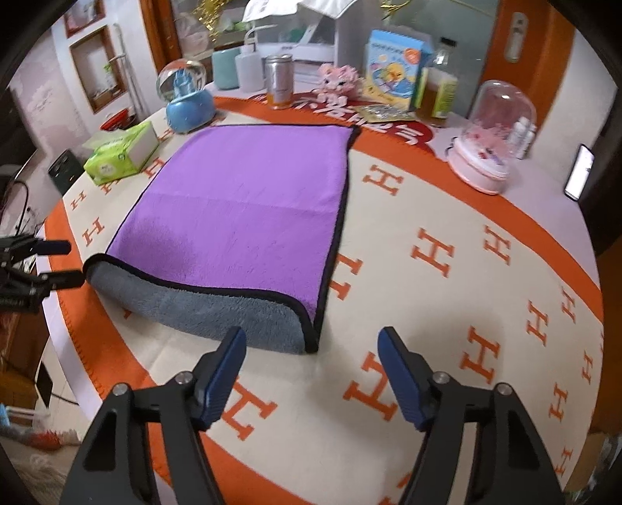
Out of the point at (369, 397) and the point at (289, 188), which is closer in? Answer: The point at (369, 397)
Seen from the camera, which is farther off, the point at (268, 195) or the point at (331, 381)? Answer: The point at (268, 195)
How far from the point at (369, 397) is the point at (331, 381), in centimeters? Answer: Approximately 3.5 centimeters
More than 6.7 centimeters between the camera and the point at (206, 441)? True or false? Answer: True
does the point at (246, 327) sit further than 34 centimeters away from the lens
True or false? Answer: False
